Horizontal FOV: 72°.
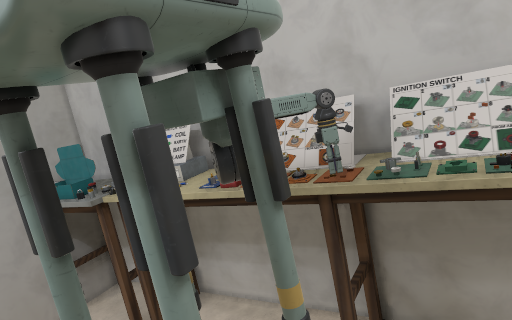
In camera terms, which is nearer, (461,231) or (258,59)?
(461,231)

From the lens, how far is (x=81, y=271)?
2.488 meters

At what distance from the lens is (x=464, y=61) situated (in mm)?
1273

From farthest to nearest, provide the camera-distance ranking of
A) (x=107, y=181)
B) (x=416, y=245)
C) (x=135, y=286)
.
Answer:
(x=135, y=286), (x=107, y=181), (x=416, y=245)

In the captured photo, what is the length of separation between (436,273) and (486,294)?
0.191 metres

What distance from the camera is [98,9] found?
0.321m

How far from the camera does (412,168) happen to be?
115.2cm

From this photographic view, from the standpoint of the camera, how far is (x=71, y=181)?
218.2 centimetres

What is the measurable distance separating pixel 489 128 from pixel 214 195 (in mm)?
1007

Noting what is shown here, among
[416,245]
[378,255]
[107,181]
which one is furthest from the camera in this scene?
[107,181]

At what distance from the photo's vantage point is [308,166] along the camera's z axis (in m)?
1.466

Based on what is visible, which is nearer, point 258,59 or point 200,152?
point 258,59

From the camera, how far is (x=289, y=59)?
1605 mm

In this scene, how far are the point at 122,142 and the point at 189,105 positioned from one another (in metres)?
0.194

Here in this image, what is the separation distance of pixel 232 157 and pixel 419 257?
1189 millimetres

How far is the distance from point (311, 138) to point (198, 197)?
1.770 ft

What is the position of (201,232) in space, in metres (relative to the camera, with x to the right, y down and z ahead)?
(-0.336, 0.447, 2.178)

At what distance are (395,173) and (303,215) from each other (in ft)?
2.404

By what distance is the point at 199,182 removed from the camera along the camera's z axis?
169.0 centimetres

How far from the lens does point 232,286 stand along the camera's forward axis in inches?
85.10

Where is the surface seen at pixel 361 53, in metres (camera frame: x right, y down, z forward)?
(0.431, -0.435, 1.443)

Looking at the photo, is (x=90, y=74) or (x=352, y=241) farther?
(x=352, y=241)

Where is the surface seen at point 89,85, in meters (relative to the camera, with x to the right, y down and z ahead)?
(-1.114, -0.498, 2.361)
